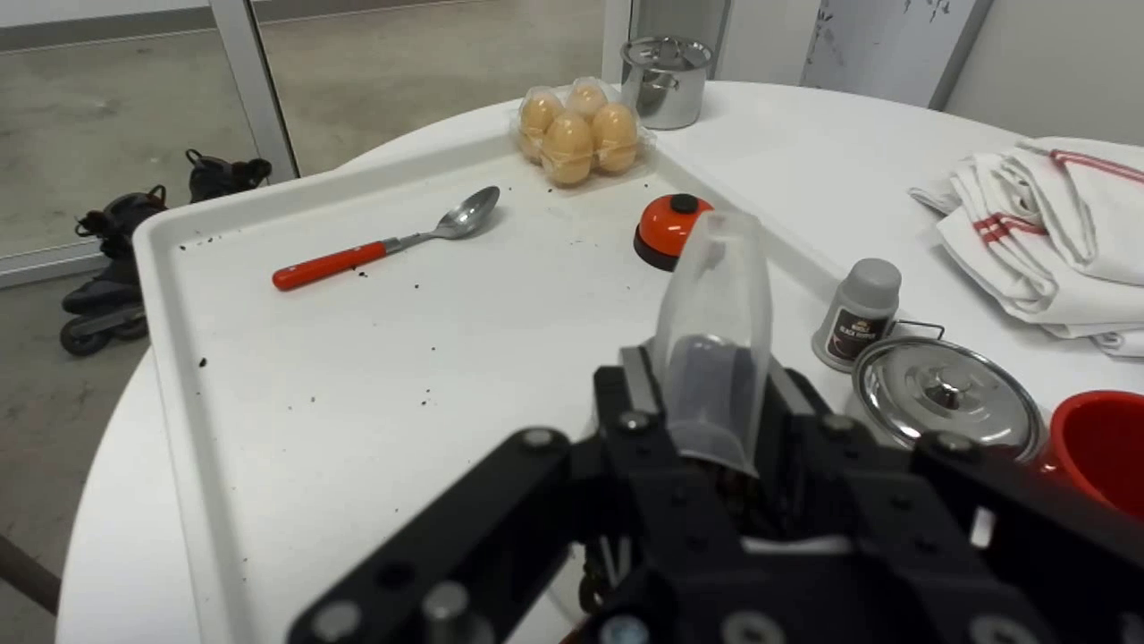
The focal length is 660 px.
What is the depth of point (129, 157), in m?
2.037
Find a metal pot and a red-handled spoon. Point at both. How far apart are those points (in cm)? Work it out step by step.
Metal pot: at (665, 59), depth: about 66.2 cm
Red-handled spoon: at (462, 220), depth: about 54.2 cm
Offset across the image: about 25.9 cm
Depth offset = 66.2 - 54.2 = 12.0 cm
Distance = sqrt(offset across the image^2 + depth offset^2) = sqrt(25.9^2 + 12.0^2) = 28.5 cm
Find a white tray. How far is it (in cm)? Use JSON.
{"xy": [375, 374], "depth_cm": 44.3}
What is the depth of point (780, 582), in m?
0.079
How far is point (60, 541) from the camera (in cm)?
116.2
